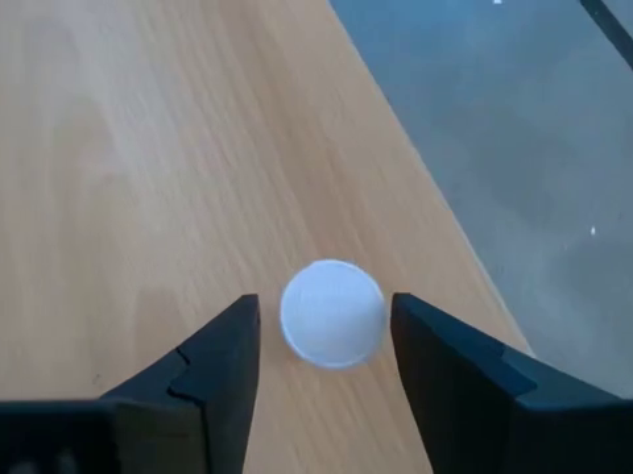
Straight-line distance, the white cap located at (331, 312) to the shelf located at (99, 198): 4.7 inches.
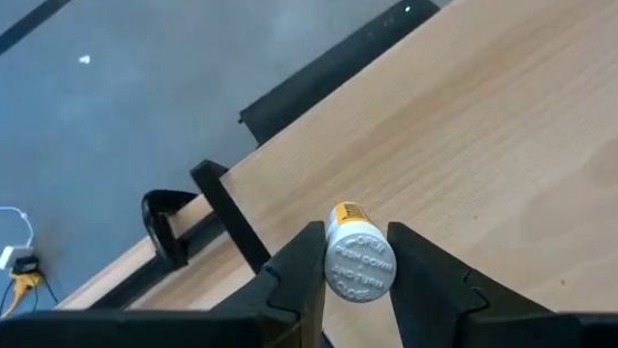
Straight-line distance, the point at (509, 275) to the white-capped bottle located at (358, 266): 5.5 inches.
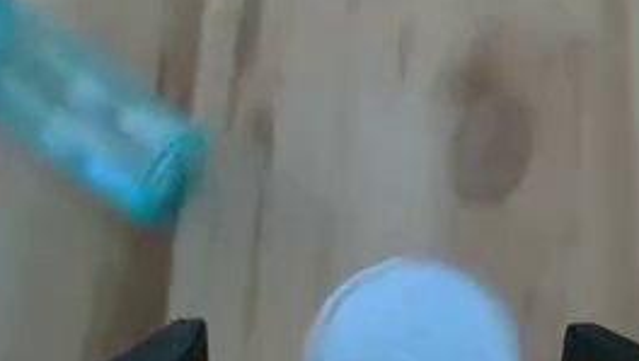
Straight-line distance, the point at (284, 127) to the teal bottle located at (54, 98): 1.9 inches.
